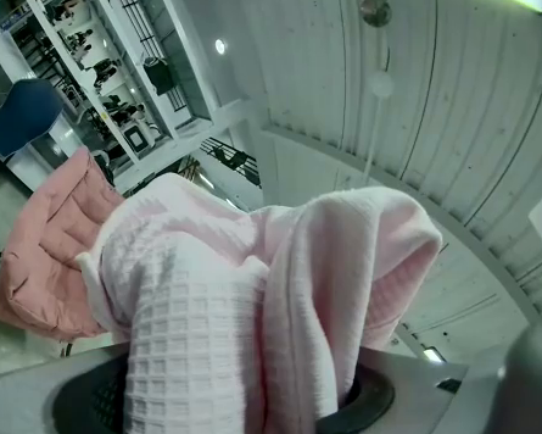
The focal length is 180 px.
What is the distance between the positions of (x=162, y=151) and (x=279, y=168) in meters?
1.972

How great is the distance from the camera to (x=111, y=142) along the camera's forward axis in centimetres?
403.8

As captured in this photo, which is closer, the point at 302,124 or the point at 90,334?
the point at 90,334

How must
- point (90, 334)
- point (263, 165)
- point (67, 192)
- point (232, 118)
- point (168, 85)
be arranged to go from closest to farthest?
point (90, 334) < point (67, 192) < point (168, 85) < point (232, 118) < point (263, 165)

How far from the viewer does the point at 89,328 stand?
1.450 ft

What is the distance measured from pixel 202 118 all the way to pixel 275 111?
3.548ft

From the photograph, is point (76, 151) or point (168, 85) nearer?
point (76, 151)

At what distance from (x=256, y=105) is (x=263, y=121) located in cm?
26.0

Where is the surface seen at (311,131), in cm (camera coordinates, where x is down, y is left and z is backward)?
(-105.4, -51.2, -226.2)

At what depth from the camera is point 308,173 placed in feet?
8.995

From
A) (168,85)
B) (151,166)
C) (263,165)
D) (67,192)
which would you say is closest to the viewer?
(67,192)

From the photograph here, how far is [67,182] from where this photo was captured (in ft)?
1.723

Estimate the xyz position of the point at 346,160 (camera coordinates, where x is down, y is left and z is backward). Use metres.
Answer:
(-0.603, -0.800, -1.955)

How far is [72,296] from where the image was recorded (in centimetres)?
45.8

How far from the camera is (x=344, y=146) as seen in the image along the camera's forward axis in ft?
6.697

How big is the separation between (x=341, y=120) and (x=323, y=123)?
254 mm

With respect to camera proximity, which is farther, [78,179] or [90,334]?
[78,179]

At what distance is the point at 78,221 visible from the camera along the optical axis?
0.627 m

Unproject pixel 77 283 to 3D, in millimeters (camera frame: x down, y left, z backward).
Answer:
(284, 905, -529)

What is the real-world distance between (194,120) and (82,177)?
163.9 centimetres

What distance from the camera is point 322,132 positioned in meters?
2.154

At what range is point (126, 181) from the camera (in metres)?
1.624

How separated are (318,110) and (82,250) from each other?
244.4 cm
